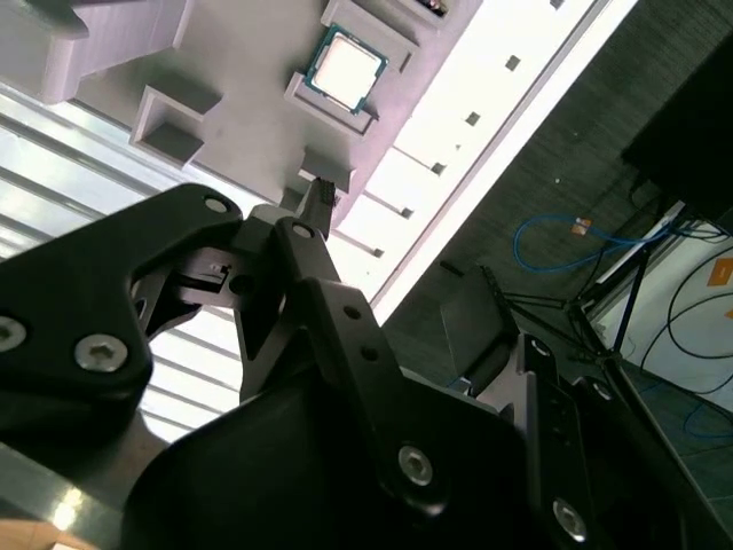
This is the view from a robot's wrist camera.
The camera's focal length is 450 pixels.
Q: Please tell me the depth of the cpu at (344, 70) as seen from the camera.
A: about 26.4 cm
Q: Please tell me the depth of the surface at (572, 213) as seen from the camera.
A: about 128.7 cm
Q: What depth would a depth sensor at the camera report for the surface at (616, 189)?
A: about 124.3 cm
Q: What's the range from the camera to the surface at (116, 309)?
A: about 6.8 cm
